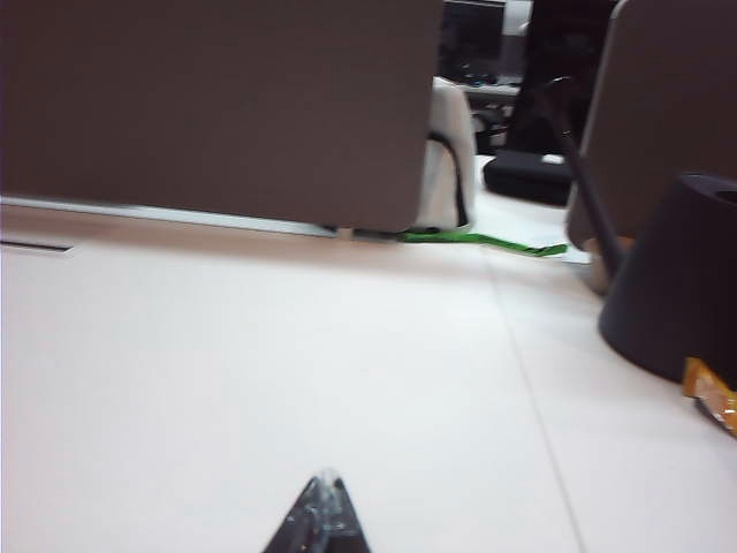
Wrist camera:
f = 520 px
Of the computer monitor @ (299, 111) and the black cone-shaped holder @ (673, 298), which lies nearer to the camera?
Should be the black cone-shaped holder.

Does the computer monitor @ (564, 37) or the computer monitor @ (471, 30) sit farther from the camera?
The computer monitor @ (471, 30) is the more distant one.

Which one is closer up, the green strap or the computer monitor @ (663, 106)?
It looks like the computer monitor is nearer.

